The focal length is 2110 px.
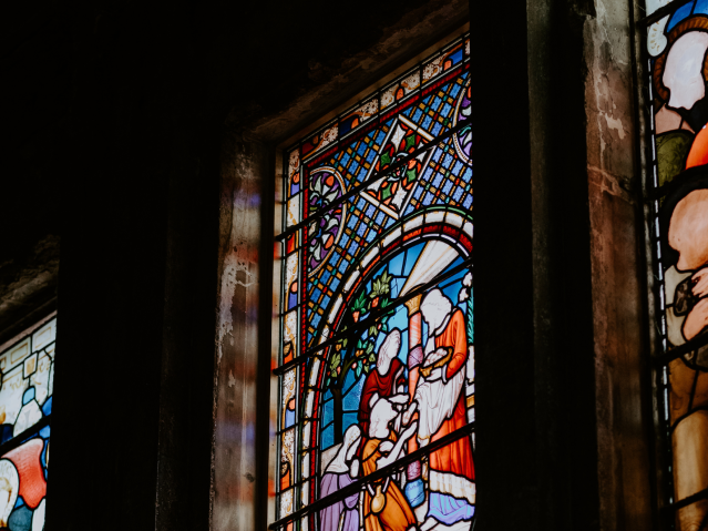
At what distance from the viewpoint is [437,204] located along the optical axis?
866 cm

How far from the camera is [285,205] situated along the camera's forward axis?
32.5ft

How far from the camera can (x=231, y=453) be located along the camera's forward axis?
29.4ft

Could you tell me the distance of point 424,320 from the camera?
8403mm

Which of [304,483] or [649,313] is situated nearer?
[649,313]

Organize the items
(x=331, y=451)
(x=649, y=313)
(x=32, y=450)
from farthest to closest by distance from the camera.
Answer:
(x=32, y=450) > (x=331, y=451) > (x=649, y=313)

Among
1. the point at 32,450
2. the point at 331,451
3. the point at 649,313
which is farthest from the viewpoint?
the point at 32,450

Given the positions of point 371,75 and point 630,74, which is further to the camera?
point 371,75

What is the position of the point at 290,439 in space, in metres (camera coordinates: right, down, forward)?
(-0.27, 0.74, 8.96)

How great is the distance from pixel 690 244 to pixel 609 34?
1.04m

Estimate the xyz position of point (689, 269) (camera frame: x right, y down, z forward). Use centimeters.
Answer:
(112, 1, 702)

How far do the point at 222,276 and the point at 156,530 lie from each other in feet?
4.43

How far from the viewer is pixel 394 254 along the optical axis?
885 centimetres

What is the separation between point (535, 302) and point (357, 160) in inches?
107

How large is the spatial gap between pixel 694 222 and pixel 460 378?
1316 millimetres

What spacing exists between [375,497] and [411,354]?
599 mm

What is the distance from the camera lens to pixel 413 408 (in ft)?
27.1

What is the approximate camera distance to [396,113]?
9.33 meters

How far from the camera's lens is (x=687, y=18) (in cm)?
760

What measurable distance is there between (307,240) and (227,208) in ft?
1.38

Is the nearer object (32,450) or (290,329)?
(290,329)

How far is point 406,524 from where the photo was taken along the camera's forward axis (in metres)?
7.94

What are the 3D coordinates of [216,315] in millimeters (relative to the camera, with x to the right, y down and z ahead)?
(-607, 220, 9305)
